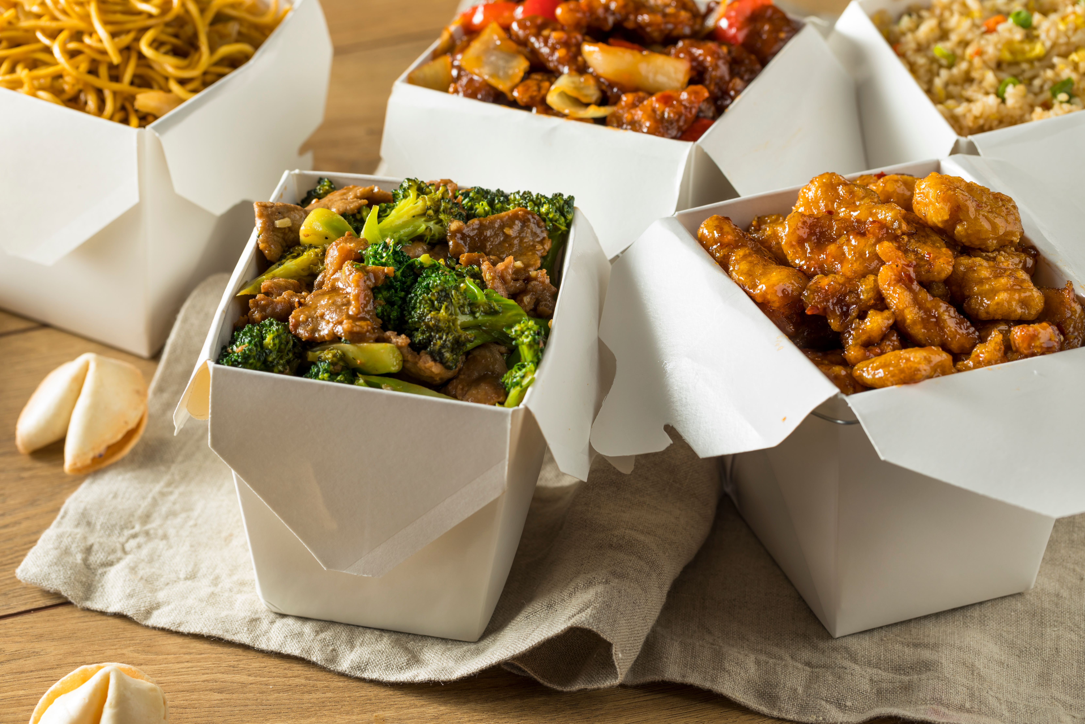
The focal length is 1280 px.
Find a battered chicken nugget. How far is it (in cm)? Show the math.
Pixel: (751, 264)
Opposite edges: (701, 225), (800, 302)
Apparent span = sqrt((800 - 701)^2 + (302 - 225)^2) = 125 px
Physical span ≈ 3.5 cm
Distance from the camera = focal length * physical span / apparent span = 1280 * 3.5 / 125 = 35.8 cm
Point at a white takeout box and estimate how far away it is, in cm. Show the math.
Pixel: (635, 162)
Opposite edges: (384, 158), (859, 132)
Apparent span = sqrt((859 - 384)^2 + (158 - 132)^2) = 476 px
Physical span ≈ 17.0 cm
Distance from the camera = focal length * physical span / apparent span = 1280 * 17.0 / 476 = 45.7 cm
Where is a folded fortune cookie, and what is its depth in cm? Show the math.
Pixel: (86, 413)
Opposite edges: (15, 442), (145, 387)
Apparent span = sqrt((145 - 15)^2 + (442 - 387)^2) = 141 px
Physical span ≈ 4.7 cm
Distance from the camera = focal length * physical span / apparent span = 1280 * 4.7 / 141 = 42.7 cm
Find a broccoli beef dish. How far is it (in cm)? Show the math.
Pixel: (407, 289)
Opposite edges: (238, 295), (557, 279)
Apparent span = sqrt((557 - 238)^2 + (295 - 279)^2) = 319 px
Physical span ≈ 8.8 cm
Distance from the camera = focal length * physical span / apparent span = 1280 * 8.8 / 319 = 35.3 cm
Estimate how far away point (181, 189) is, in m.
0.455
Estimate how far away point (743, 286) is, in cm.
36.0
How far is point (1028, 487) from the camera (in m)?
0.318
